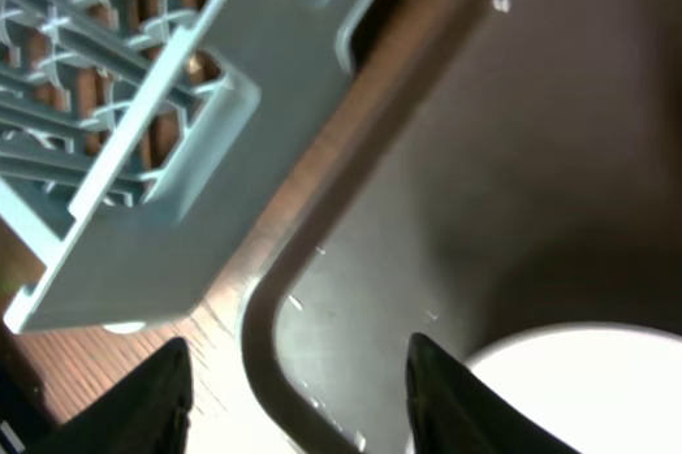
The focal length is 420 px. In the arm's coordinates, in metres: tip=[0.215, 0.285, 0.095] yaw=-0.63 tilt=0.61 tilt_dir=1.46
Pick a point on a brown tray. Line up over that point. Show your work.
Brown tray: at (506, 219)
Spot straight below the gripper: (364, 314)
Error right in the picture ≈ 0.059 m
Error up in the picture ≈ 0.042 m
Picture right, in the arm's axes = (cos(yaw), sin(yaw)) = (cos(-0.63), sin(-0.63)) = (0.808, -0.589)
Picture up, in the arm's axes = (-sin(yaw), cos(yaw)) = (0.589, 0.808)
Move = error right × picture right + error up × picture up = 0.059 × (0.808, -0.589) + 0.042 × (0.589, 0.808) = (0.072, -0.001) m
Target = tip + move = (0.215, 0.285) + (0.072, -0.001) = (0.287, 0.284) m
Distance to move = √(0.072² + (-0.001)²) = 0.072 m
Lined up before the move (within 0.02 m)? 0.072 ≥ 0.02, so no
